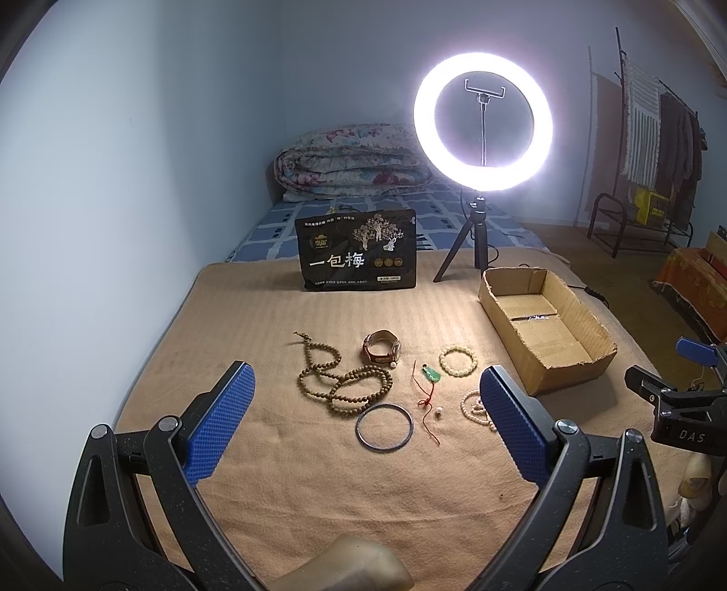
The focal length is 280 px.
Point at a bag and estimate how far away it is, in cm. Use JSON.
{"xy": [349, 251], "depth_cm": 56.2}
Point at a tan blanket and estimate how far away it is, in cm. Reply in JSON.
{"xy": [294, 481], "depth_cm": 25.8}
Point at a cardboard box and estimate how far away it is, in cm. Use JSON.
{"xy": [556, 343], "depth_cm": 40.1}
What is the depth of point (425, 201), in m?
1.16
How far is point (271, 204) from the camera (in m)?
1.22
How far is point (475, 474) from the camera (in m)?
0.25
